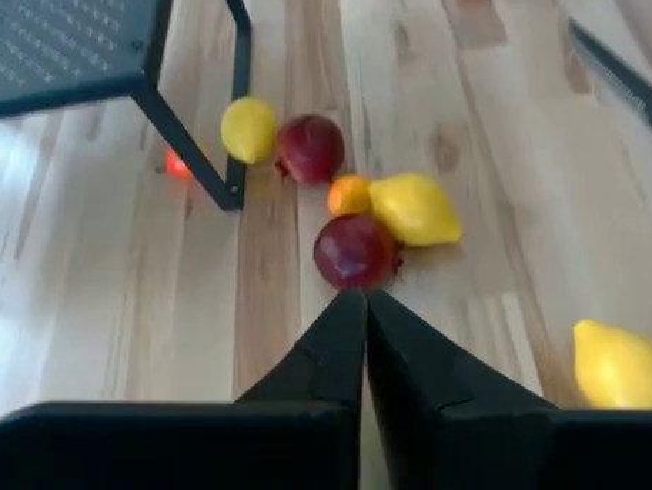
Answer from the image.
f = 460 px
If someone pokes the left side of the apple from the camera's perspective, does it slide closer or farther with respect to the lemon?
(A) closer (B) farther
B
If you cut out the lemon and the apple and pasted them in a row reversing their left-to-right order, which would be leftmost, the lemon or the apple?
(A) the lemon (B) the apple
B
